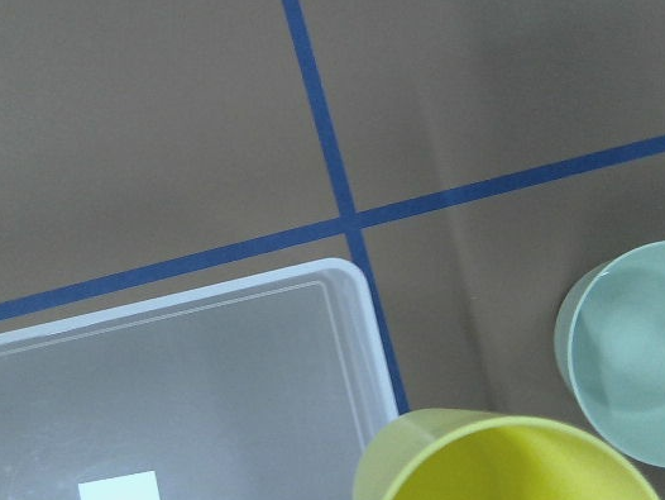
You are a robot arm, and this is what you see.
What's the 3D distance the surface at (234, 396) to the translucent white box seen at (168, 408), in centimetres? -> 3.6
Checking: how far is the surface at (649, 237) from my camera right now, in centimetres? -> 33.6
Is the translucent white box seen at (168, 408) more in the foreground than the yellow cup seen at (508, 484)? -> No.
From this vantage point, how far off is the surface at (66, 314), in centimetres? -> 32.1
